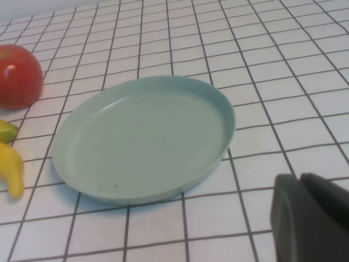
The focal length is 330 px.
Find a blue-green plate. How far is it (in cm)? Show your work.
Position in the image: (142, 137)
Edge pixels: (53, 163), (234, 118)
Size in the image = √((234 − 53)² + (163 − 118)²) = 187 px
Actual size ≈ 19.6 cm
Depth = focal length × actual size ÷ size in the image = 330 × 19.6 ÷ 187 = 34.6 cm
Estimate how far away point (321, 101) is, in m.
0.381
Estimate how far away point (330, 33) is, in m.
0.497
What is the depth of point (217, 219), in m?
0.283
